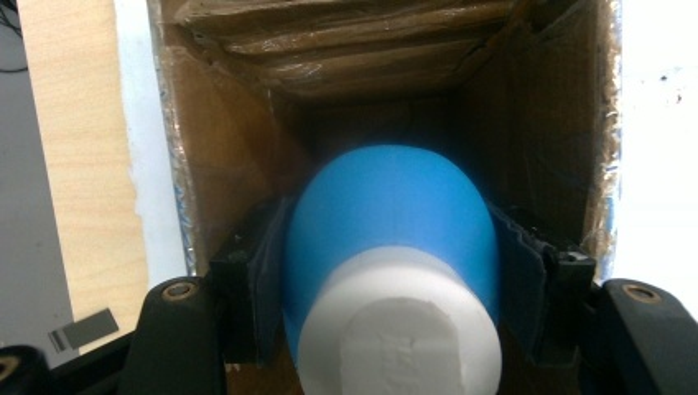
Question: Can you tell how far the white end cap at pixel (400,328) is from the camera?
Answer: 5.6 centimetres

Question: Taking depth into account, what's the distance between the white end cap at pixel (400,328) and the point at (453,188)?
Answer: 4.4 centimetres

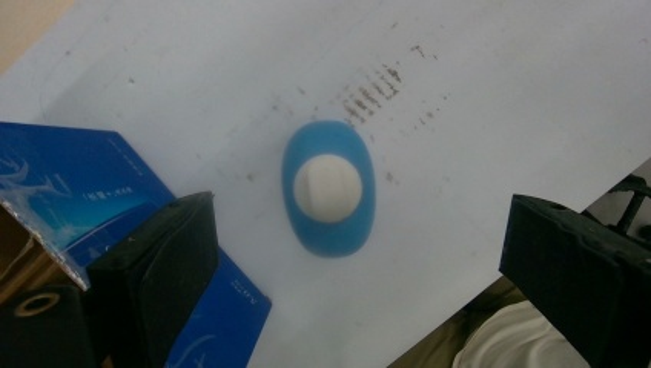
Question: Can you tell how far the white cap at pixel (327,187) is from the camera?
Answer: 15.5 centimetres

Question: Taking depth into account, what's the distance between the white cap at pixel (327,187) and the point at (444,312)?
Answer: 28.3 centimetres

